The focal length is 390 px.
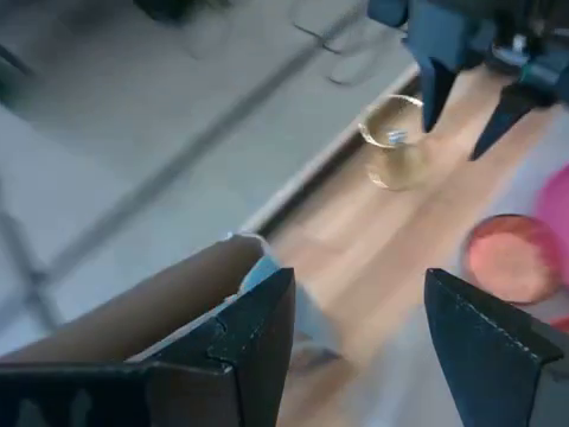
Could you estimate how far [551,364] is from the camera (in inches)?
2.11

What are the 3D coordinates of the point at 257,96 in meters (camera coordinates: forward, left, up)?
(1.854, 0.121, 0.555)

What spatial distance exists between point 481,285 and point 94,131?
220.4 centimetres

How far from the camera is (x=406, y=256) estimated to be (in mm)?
478

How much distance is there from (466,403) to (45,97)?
284.1 cm

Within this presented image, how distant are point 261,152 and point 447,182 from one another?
4.133 feet

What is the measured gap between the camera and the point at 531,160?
47.5 cm

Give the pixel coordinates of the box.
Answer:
(121,326)

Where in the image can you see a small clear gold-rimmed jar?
(394, 150)

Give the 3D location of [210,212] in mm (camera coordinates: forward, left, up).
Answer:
(1649, 303, 2)

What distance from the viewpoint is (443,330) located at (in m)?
0.09

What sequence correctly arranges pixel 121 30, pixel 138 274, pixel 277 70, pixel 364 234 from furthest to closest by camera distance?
pixel 121 30
pixel 277 70
pixel 138 274
pixel 364 234

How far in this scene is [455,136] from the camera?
0.53m

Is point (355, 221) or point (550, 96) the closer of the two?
point (550, 96)

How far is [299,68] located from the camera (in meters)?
1.85

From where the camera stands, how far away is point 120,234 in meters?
1.76

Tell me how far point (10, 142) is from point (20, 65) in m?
0.67

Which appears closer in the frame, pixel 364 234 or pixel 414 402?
pixel 414 402

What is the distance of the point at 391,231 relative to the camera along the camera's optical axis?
0.50 metres
